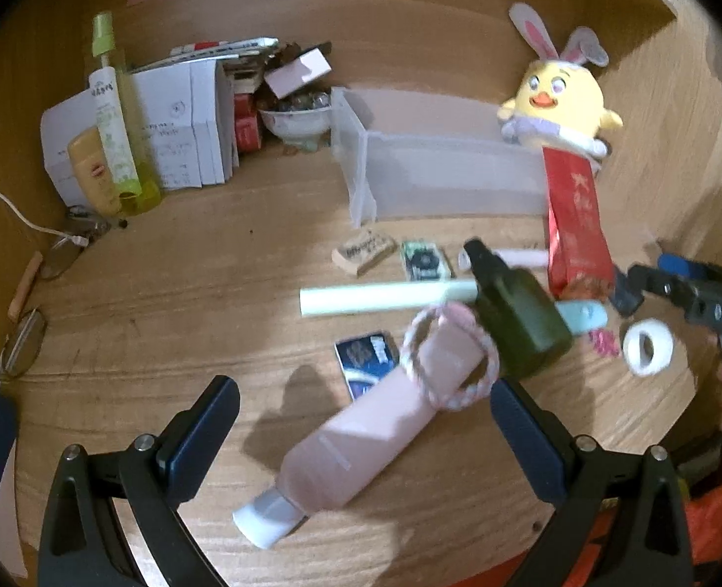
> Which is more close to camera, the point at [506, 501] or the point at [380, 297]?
point at [506, 501]
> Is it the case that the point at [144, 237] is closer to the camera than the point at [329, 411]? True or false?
False.
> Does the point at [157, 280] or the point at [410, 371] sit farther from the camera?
point at [157, 280]
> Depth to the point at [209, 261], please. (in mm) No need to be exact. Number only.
204
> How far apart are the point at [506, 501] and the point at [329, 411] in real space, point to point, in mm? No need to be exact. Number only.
100
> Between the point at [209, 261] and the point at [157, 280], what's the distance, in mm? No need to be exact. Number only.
44
